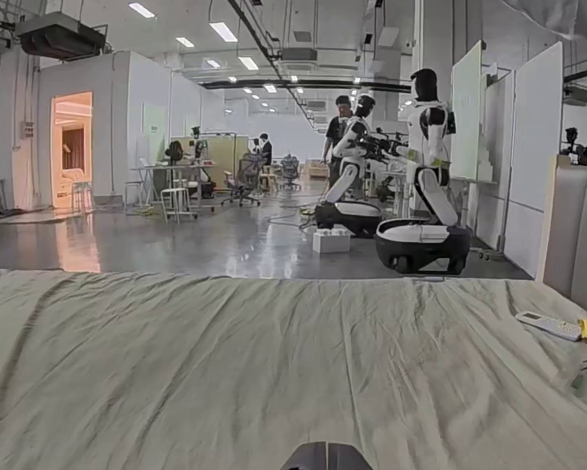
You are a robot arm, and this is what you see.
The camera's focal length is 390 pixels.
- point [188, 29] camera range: 6.99 meters
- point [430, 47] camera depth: 5.31 meters
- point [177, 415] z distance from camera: 0.43 meters
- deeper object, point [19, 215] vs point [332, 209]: point [19, 215]
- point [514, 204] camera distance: 2.92 meters
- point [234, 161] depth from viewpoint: 6.66 meters
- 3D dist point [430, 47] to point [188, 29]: 4.63 meters
